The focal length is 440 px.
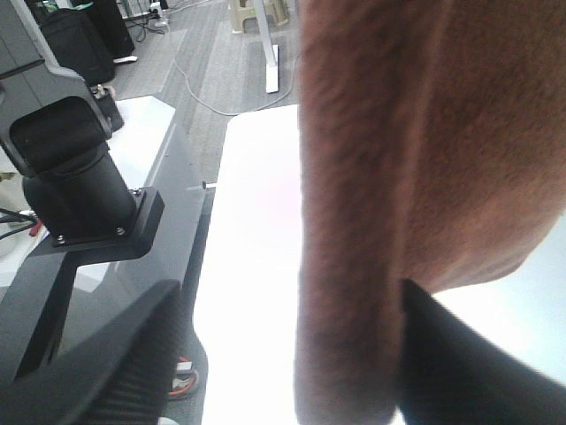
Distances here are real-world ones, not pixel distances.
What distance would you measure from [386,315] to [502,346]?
28.0cm

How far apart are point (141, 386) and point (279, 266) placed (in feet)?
1.06

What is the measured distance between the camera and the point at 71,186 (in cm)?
43.3

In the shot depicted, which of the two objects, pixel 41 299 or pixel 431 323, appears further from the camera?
pixel 41 299

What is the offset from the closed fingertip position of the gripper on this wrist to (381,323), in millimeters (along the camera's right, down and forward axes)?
(20, -6, -31)

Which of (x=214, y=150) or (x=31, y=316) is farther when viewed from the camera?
(x=214, y=150)

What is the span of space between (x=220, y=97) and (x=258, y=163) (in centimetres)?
213.2

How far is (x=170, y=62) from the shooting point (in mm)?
3057

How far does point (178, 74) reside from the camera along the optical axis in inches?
113.69

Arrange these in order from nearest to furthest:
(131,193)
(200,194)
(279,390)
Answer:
(279,390) < (131,193) < (200,194)

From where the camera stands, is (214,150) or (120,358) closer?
(120,358)

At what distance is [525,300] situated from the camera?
33.9 centimetres

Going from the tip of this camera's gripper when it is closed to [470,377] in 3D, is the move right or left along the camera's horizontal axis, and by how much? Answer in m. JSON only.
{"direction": "right", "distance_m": 0.031}

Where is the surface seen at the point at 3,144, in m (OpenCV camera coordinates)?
(-0.246, -0.046, 0.394)

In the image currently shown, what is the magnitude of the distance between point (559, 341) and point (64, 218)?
1.464 ft

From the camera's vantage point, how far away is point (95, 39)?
2.98 metres

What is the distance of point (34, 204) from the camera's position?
44.4 centimetres

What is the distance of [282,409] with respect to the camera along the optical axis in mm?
316

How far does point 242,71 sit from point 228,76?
9.4 centimetres

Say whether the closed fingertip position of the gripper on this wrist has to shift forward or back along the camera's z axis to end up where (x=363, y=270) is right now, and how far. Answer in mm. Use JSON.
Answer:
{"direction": "back", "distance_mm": 36}

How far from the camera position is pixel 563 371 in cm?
29.7

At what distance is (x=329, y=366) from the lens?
9.1cm

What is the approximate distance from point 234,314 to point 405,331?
0.30 metres

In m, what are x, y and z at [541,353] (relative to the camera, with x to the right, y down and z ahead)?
(0.178, 0.108, 0.308)

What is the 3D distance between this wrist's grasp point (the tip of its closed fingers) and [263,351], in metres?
0.25

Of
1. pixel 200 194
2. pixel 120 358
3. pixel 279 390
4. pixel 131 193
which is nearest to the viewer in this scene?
pixel 120 358

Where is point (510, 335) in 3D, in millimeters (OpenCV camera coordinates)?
(165, 100, 323)
